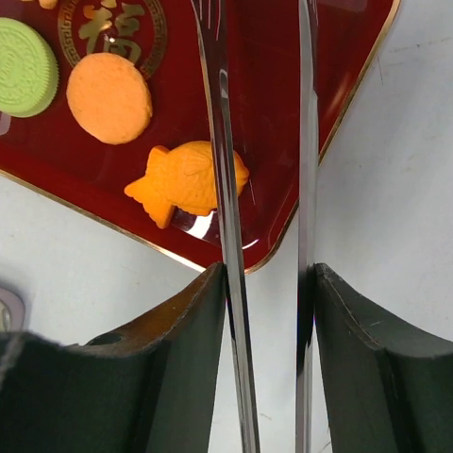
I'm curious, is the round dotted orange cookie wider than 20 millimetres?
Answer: Yep.
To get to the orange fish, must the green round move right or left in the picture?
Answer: right
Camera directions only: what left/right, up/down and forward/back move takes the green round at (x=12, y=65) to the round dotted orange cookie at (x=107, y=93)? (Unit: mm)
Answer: 46 to the right, 14 down, 1 forward
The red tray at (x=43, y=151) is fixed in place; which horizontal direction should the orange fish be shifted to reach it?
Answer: left
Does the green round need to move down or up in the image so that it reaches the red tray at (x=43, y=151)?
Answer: down
